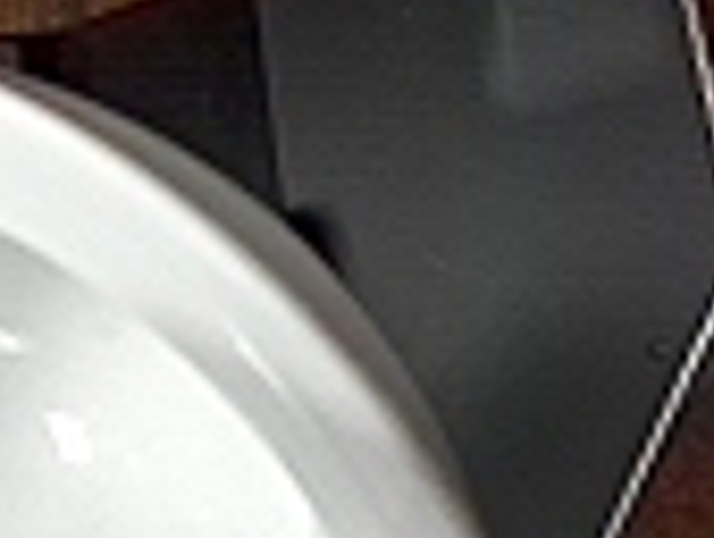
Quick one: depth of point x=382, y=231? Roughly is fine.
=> 17in
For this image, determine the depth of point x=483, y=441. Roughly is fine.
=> 16in
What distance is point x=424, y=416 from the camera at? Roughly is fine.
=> 5in
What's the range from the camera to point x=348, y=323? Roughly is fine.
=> 5in
